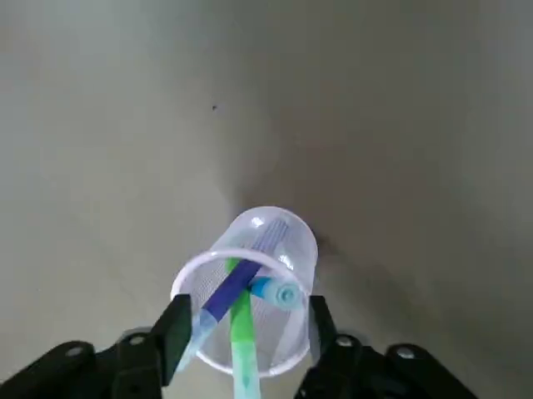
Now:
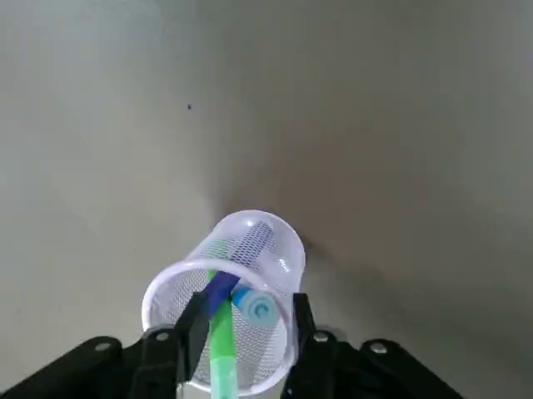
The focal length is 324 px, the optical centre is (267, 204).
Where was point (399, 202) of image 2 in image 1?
[407, 201]
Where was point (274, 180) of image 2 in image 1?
[289, 179]
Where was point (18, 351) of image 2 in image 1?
[36, 339]
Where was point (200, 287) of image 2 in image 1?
[223, 275]
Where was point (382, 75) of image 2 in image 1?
[394, 82]
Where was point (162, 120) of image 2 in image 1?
[185, 120]
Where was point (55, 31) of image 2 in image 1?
[87, 35]
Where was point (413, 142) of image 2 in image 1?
[421, 145]
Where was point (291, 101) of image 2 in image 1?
[307, 105]
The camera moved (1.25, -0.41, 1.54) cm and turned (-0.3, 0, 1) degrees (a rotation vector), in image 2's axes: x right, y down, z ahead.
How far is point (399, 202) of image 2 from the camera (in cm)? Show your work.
Match in image 1: (407, 201)
Lens distortion: small
Corrected for the turn = (407, 201) rotated by (0.3, 0, -1) degrees = (407, 197)
Shift in x = 407 - 399 = 8 px, too small to triangulate
Depth by eye ≈ 23.4 cm
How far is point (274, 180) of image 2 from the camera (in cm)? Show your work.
Match in image 1: (289, 179)
Lens distortion: small
Corrected for the turn = (289, 179) rotated by (0.3, 0, -1) degrees = (289, 177)
Shift in x = 289 - 274 = 15 px
Pixels from centre = 289 - 267 = 22 px
Depth = (focal length · move right - pixels from centre · move ahead) / shift = (324 · 1.25 - 22 · 1.54) / 15 = (405 - 33.88) / 15 = 371.12 / 15 = 24.7 cm
